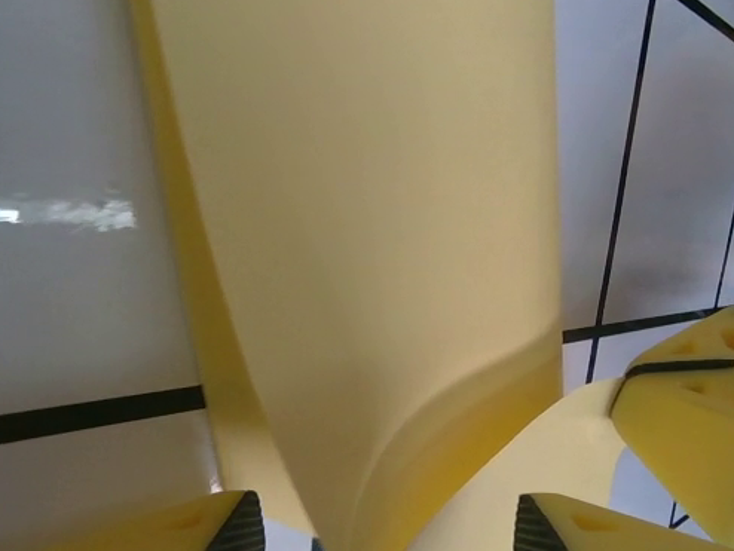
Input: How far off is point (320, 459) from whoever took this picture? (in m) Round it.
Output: approximately 0.11 m
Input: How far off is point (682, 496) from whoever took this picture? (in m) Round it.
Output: approximately 0.13 m
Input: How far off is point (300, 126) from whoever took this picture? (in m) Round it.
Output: approximately 0.10 m
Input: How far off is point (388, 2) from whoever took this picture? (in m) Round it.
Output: approximately 0.10 m
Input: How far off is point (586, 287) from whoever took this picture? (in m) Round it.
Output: approximately 0.17 m
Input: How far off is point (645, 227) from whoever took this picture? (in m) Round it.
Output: approximately 0.18 m
